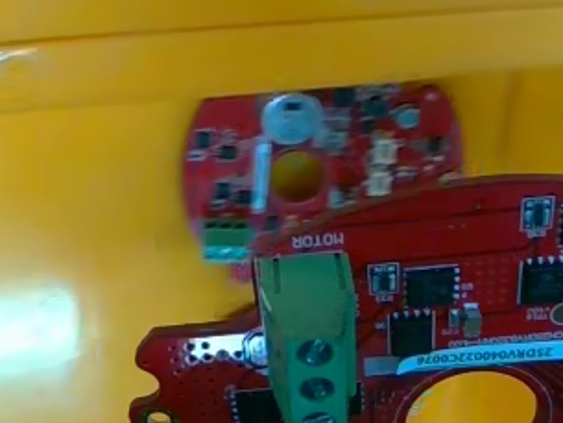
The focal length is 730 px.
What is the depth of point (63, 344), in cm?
25.8
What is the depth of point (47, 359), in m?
0.26
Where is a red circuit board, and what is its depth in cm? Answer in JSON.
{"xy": [229, 157], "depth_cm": 23.1}
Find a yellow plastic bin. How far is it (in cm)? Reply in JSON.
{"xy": [4, 43], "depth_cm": 14.3}
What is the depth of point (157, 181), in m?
0.24
